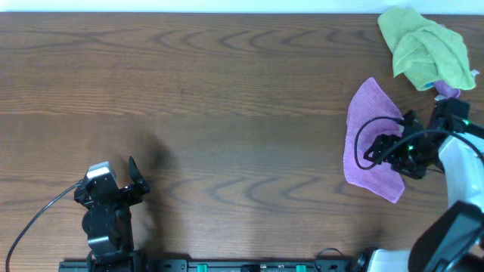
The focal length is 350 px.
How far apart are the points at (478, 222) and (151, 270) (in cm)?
58.7
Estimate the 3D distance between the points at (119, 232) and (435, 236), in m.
0.494
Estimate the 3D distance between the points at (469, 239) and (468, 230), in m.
0.012
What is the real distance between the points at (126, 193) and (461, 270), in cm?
57.7
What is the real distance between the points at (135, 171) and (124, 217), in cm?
9.8
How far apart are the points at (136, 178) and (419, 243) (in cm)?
52.5
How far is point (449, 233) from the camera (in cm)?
42.2
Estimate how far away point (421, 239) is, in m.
0.482
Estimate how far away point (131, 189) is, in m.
0.692
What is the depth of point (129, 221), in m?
0.680
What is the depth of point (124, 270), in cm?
60.2
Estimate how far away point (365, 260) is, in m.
0.700
